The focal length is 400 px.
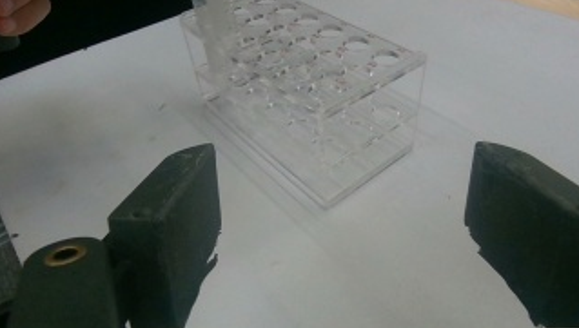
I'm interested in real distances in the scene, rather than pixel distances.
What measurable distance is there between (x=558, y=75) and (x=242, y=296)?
1.004 ft

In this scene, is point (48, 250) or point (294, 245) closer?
point (48, 250)

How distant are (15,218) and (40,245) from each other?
36mm

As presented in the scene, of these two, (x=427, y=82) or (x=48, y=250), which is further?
(x=427, y=82)

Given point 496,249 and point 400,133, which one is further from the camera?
point 400,133

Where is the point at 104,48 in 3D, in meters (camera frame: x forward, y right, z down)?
(0.419, -0.189, -0.119)

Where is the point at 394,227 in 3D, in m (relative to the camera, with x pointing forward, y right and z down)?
(0.224, 0.061, 0.037)

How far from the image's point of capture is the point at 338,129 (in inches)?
10.73

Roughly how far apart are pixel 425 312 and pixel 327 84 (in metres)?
0.127

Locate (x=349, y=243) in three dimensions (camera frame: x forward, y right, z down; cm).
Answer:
(22.0, 3.4, 4.5)

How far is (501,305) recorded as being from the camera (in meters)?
0.184

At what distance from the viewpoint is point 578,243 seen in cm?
6.6

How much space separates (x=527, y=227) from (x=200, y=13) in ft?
0.785

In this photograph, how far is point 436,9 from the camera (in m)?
0.418

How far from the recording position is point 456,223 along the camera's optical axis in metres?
0.221

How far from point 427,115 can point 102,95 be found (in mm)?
275

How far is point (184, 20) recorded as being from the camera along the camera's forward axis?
0.921 ft

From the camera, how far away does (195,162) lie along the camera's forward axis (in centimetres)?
9.0

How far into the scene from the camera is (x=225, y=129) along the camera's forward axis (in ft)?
0.997

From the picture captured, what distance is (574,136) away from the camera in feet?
0.857

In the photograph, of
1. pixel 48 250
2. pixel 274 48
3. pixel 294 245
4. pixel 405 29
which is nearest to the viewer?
pixel 48 250

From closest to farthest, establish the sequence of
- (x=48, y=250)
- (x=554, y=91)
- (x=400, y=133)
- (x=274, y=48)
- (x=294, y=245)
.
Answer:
(x=48, y=250) < (x=294, y=245) < (x=274, y=48) < (x=400, y=133) < (x=554, y=91)

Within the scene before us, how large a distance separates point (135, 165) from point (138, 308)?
227mm
